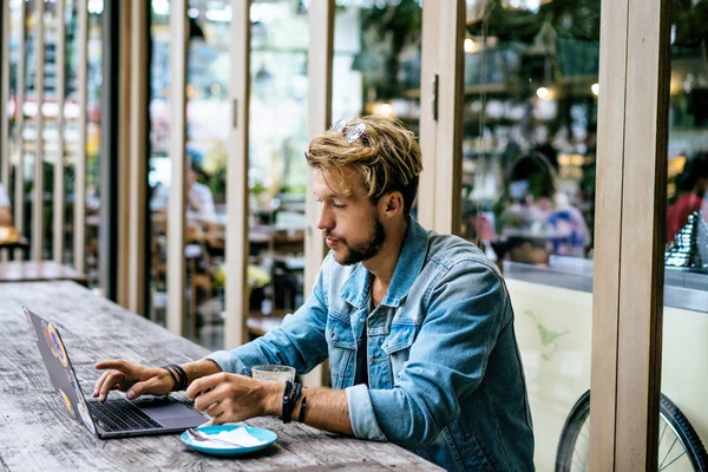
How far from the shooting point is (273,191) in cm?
485

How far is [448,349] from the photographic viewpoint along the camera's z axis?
1.69 m

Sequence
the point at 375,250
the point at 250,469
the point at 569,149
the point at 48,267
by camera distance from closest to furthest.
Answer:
the point at 250,469 < the point at 375,250 < the point at 48,267 < the point at 569,149

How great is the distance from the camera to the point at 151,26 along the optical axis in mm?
5492

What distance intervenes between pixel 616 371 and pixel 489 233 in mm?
1972

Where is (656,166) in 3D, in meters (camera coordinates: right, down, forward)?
(0.65, -0.15, 2.04)

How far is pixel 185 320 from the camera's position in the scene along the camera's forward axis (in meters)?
4.96

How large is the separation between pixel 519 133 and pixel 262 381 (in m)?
6.32

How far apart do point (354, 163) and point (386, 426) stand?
514 millimetres

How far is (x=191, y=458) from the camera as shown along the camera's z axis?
60.0 inches

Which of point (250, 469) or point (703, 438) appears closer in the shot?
point (250, 469)

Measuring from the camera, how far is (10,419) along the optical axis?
1.76 metres

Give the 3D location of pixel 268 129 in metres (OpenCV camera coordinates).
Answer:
(-0.42, -0.52, 4.61)

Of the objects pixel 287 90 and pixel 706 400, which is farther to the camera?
pixel 287 90

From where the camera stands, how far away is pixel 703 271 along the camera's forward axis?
2230mm

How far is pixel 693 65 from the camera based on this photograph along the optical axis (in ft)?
9.44

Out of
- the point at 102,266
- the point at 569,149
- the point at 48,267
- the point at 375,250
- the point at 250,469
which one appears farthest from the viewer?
the point at 569,149

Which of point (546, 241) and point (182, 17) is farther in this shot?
point (546, 241)

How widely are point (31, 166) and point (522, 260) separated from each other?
6008 mm

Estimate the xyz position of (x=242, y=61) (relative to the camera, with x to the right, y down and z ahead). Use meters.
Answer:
(-0.48, -0.75, 4.07)

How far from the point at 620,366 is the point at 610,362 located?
31 mm

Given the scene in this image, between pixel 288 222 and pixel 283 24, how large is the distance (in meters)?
0.96

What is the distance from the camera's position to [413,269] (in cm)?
187
